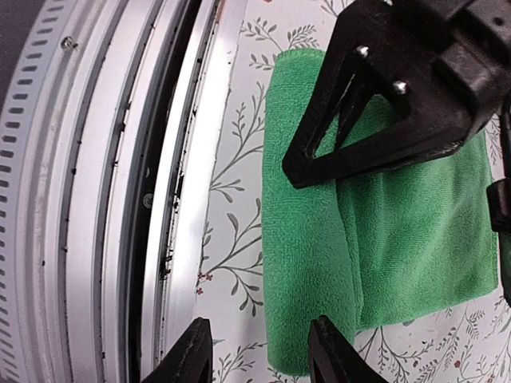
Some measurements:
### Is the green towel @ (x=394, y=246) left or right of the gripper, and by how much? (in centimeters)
Right: 8.0 centimeters.

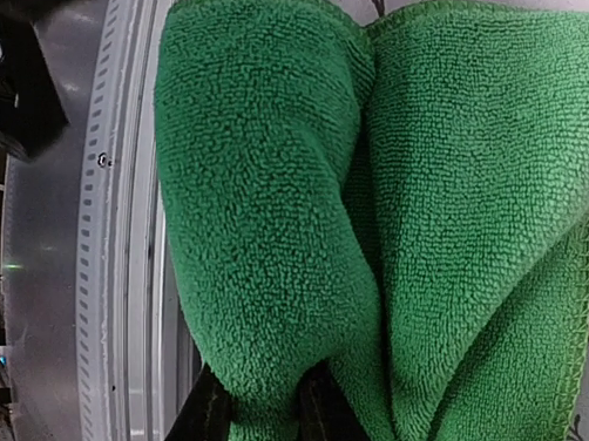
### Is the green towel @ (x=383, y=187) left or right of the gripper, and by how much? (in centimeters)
Right: 2.8 centimeters.

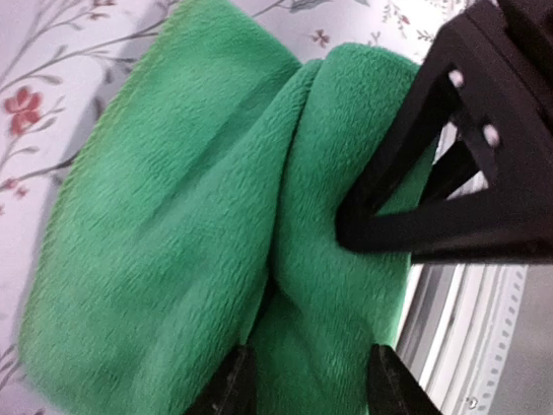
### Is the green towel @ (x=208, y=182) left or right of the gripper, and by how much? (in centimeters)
Left: 3.2 centimeters.

